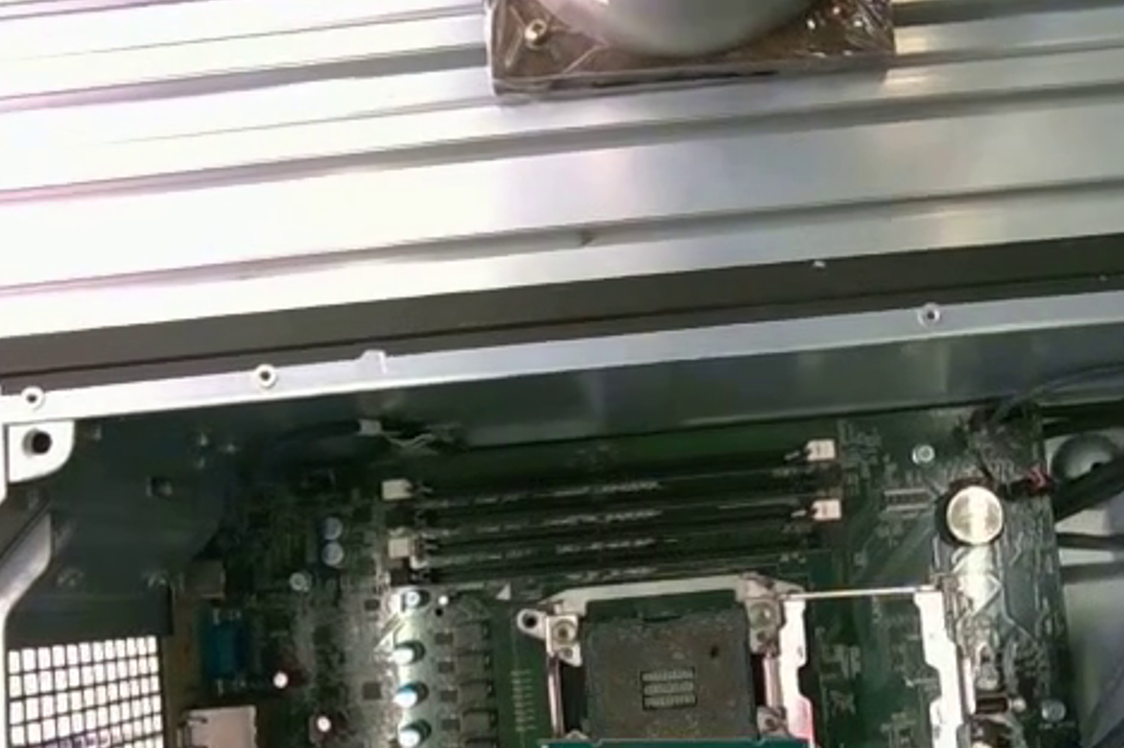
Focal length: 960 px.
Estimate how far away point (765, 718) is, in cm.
33.3
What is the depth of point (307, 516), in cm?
34.5
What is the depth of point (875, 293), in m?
0.196
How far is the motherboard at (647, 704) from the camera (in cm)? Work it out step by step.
True size ≈ 30.2 cm
Opposite edges: (186, 724), (1067, 687)
Size in pixels = √((1067 - 186)² + (724 - 687)²) = 882 px
Distance = focal length · true size / size in pixels = 960 · 30.2 / 882 = 32.9 cm
